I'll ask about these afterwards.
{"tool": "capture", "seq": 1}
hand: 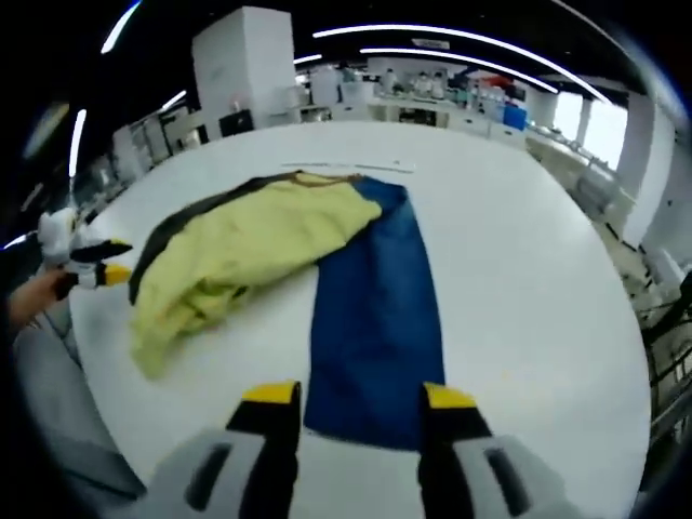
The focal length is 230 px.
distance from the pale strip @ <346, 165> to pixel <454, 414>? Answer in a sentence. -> The distance from the pale strip @ <346, 165> to pixel <454, 414> is 449 millimeters.
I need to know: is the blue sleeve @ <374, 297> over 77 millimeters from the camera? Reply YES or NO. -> YES
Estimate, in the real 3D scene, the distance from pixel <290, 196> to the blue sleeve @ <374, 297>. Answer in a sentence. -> The straight-line distance between pixel <290, 196> and the blue sleeve @ <374, 297> is 210 millimeters.
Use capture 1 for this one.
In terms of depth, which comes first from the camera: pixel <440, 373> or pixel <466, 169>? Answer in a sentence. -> When pixel <440, 373> and pixel <466, 169> are compared by distance to the camera, the closer is pixel <440, 373>.
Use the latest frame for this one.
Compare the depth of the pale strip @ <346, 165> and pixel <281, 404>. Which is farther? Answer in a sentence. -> Of the pale strip @ <346, 165> and pixel <281, 404>, the one with the larger depth is the pale strip @ <346, 165>.
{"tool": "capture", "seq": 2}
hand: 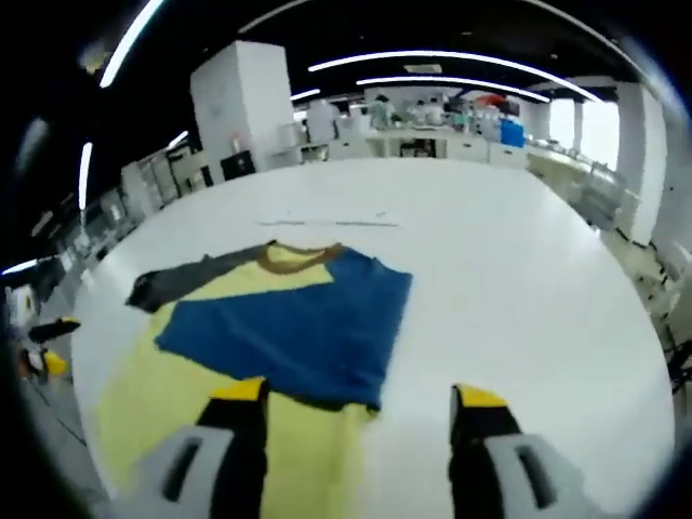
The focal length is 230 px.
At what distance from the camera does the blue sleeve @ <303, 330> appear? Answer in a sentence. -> The distance between the lens and the blue sleeve @ <303, 330> is 206 millimeters.
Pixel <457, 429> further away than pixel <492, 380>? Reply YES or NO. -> NO
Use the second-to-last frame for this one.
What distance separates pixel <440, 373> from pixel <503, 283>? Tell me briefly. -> The estimated distance from pixel <503, 283> to pixel <440, 373> is 122 millimeters.
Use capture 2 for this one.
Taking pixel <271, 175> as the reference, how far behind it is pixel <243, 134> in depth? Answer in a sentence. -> The depth of pixel <243, 134> exceeds that of pixel <271, 175> by 1236 millimeters.
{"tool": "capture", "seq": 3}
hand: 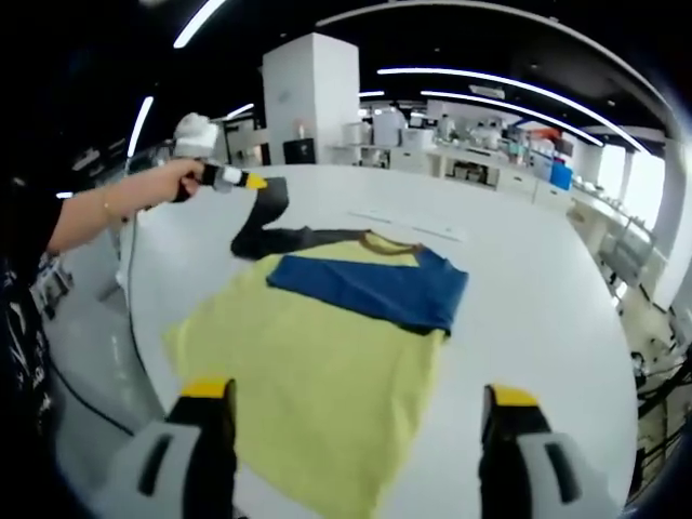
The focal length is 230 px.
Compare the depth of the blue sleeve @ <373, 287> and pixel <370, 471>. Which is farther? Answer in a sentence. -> From the camera's viewpoint, the farther of the blue sleeve @ <373, 287> and pixel <370, 471> is the blue sleeve @ <373, 287>.
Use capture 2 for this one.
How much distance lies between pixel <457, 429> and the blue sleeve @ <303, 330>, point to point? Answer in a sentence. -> The 3D distance between pixel <457, 429> and the blue sleeve @ <303, 330> comes to 163 millimeters.
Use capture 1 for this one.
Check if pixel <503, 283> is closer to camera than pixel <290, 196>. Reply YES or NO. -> YES
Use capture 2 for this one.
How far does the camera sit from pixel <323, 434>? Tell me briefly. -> In camera coordinates, pixel <323, 434> has a depth of 130 millimeters.
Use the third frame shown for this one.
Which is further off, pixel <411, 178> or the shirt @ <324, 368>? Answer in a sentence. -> Of the pair pixel <411, 178> and the shirt @ <324, 368>, the one farther out is pixel <411, 178>.
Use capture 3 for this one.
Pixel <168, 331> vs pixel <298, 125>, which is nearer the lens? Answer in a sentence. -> Of pixel <298, 125> and pixel <168, 331>, the one nearer the lens is pixel <168, 331>.
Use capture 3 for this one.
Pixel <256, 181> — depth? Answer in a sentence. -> The estimated depth of pixel <256, 181> from the camera is 348 millimeters.
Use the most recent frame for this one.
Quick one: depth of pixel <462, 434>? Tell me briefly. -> In camera coordinates, pixel <462, 434> has a depth of 165 millimeters.
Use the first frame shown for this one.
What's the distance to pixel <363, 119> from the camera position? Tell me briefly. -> The depth of pixel <363, 119> is 1911 millimeters.
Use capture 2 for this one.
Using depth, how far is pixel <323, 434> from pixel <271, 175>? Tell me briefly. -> Between pixel <323, 434> and pixel <271, 175>, the distance is 983 millimeters.
